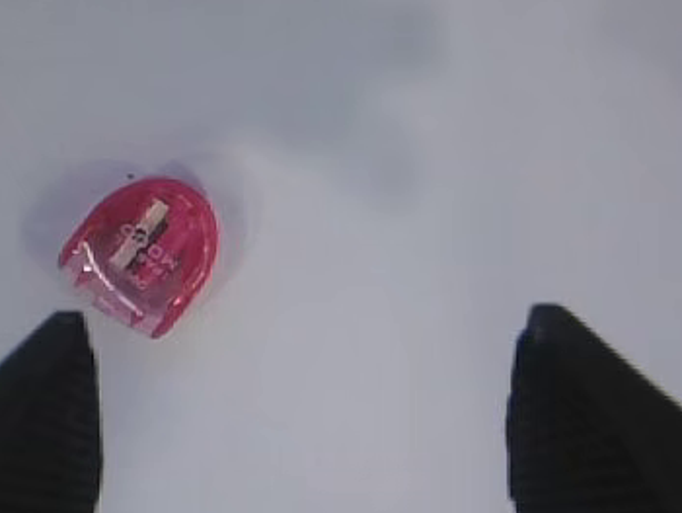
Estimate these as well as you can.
which of pixel column 45, row 428 and pixel column 133, row 369 does the camera see from farther away
Pixel column 133, row 369.
distance camera pixel column 472, row 398
No need to be exact.
286mm.
More than 200mm between the camera and pixel column 606, row 484? True or false?
False.
When you look at this picture and think about how far things are from the camera, which would you say is nearer, pixel column 579, row 348 or pixel column 421, row 266?
Pixel column 579, row 348.
distance pixel column 45, row 428 and pixel column 606, row 484
No need to be exact.
54mm.
dist pixel column 273, row 293 to pixel column 472, row 398? No need to be exact.
65mm.
From where this photo was taken, how far away is pixel column 273, row 293? No need to be exact.
278mm.
Say how far pixel column 579, row 348 is from pixel column 133, row 369. No need to be exact.
192mm.
